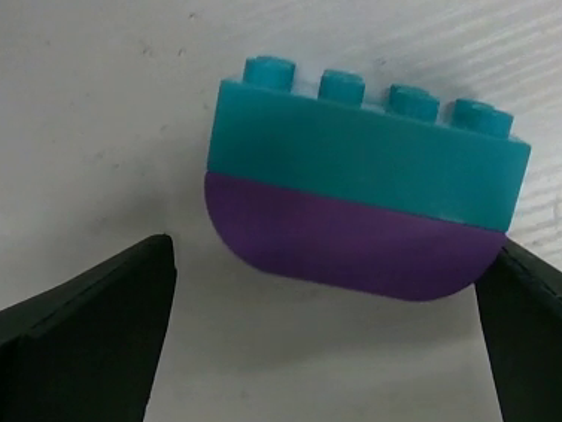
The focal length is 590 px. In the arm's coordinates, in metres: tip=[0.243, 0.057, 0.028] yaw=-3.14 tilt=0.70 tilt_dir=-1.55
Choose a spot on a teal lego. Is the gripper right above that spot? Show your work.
Teal lego: pixel (386, 155)
Going straight down, the gripper lands at: (323, 244)
Error right in the image ~ 0.015 m
Error up in the image ~ 0.027 m
Image right, in the arm's axes = (cos(yaw), sin(yaw)) = (cos(-3.14), sin(-3.14)) = (-1.000, -0.002)
Image up, in the arm's axes = (-sin(yaw), cos(yaw)) = (0.002, -1.000)
Move = error right * image right + error up * image up = 0.015 * (-1.000, -0.002) + 0.027 * (0.002, -1.000) = (-0.015, -0.027) m
Target = tip + move = (0.243, 0.057) + (-0.015, -0.027) = (0.228, 0.030) m
Length of the move = sqrt((-0.015)**2 + (-0.027)**2) = 0.031 m
Lined up (within 0.02 m)? 0.031 >= 0.02, so no
